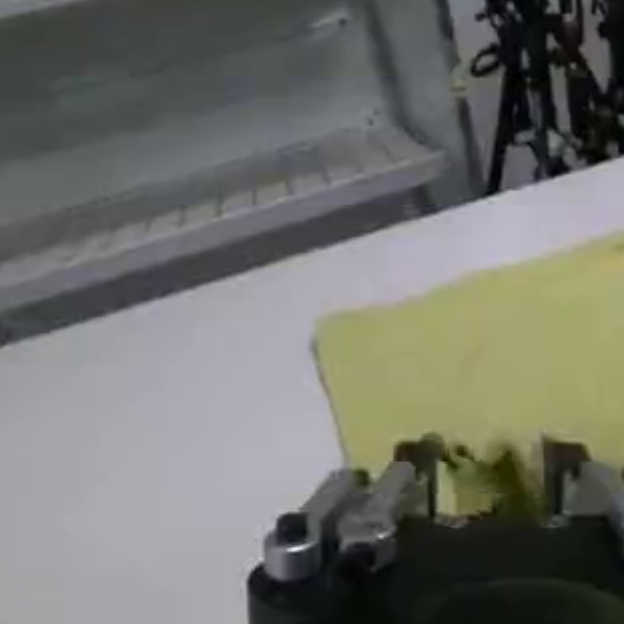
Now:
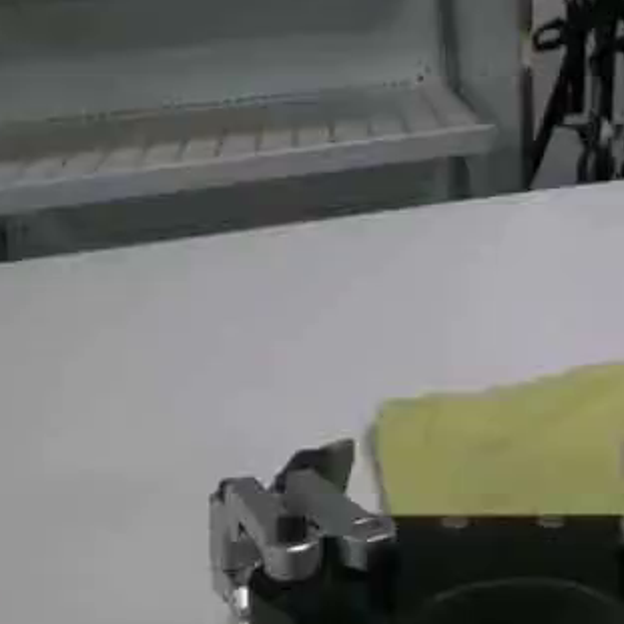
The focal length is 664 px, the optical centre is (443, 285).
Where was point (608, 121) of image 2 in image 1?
[555, 131]
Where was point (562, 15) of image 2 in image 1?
[495, 39]
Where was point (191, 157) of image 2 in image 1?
[157, 232]
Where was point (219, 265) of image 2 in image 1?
[181, 320]
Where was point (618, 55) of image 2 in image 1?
[552, 67]
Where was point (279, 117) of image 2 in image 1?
[238, 181]
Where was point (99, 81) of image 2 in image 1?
[60, 177]
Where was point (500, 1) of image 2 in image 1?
[426, 34]
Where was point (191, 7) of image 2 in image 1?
[139, 92]
